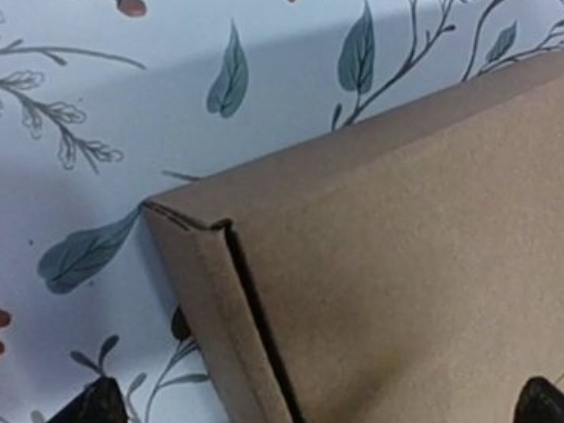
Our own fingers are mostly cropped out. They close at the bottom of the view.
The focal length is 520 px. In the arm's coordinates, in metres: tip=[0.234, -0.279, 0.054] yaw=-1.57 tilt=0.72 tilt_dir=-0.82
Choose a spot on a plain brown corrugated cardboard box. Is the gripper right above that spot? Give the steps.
Plain brown corrugated cardboard box: pixel (377, 277)
Going straight down, the gripper lands at: (316, 411)
Gap right in the picture ≈ 0.014 m
Gap up in the picture ≈ 0.026 m
Picture right, in the arm's axes = (cos(yaw), sin(yaw)) = (cos(-1.57), sin(-1.57)) = (0.001, -1.000)
Picture up, in the arm's axes = (-sin(yaw), cos(yaw)) = (1.000, 0.001)
Move = gap right · picture right + gap up · picture up = 0.014 · (0.001, -1.000) + 0.026 · (1.000, 0.001) = (0.026, -0.014) m
Goal = tip + move = (0.234, -0.279) + (0.026, -0.014) = (0.260, -0.293) m
Distance to move = √(0.026² + (-0.014)²) = 0.030 m
Lined up (within 0.02 m)? 0.030 ≥ 0.02, so no
